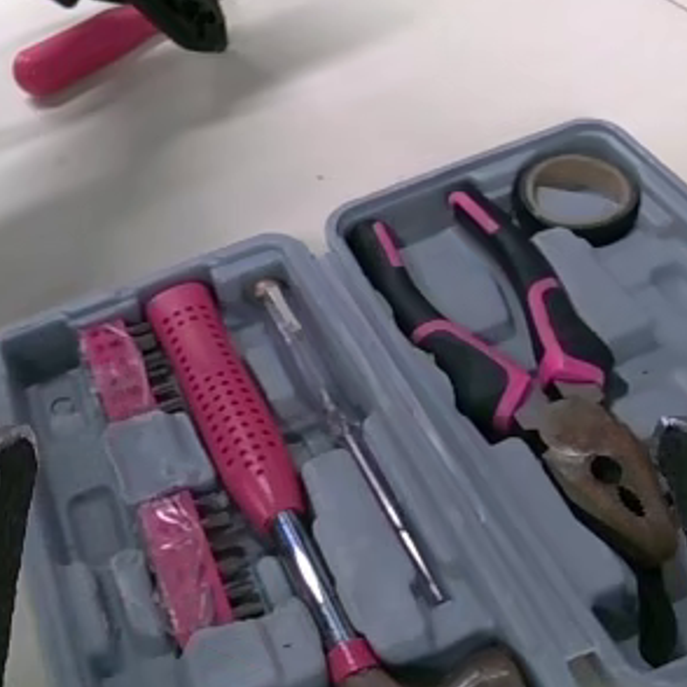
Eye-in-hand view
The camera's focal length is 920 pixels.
[request] What gripper opening do I need for the tape roll at column 568, row 174? Use a full sentence.
[reply] The real-world width of the tape roll at column 568, row 174 is close to 43 mm.
